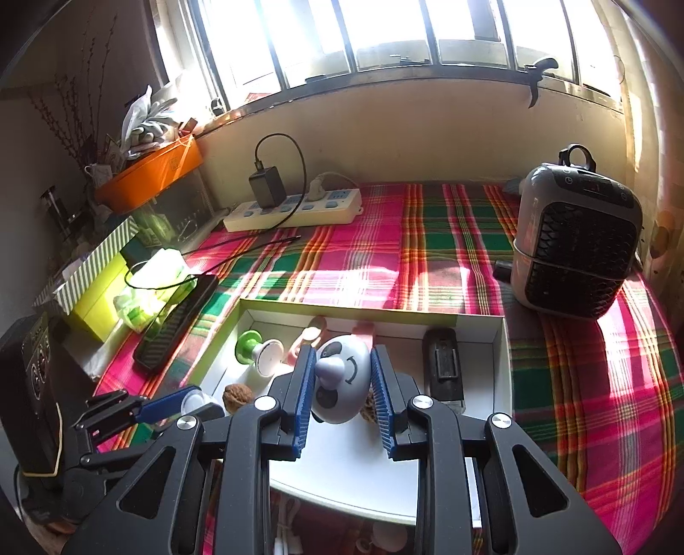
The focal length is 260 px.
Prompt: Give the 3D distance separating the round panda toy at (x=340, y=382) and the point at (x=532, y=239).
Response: 17.3 centimeters.

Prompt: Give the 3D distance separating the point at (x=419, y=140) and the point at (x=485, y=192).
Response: 14.4 centimeters.

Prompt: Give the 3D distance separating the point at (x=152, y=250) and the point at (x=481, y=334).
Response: 61.7 centimeters.

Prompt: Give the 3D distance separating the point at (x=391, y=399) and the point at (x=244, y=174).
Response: 56.5 centimeters.

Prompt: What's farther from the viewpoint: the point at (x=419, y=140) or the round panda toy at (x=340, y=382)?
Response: The point at (x=419, y=140).

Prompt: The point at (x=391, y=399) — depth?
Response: 8.0 centimeters.

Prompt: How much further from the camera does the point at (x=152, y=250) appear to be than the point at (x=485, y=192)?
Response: 10.1 centimeters.

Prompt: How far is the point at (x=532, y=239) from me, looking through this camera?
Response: 15.9 centimeters.

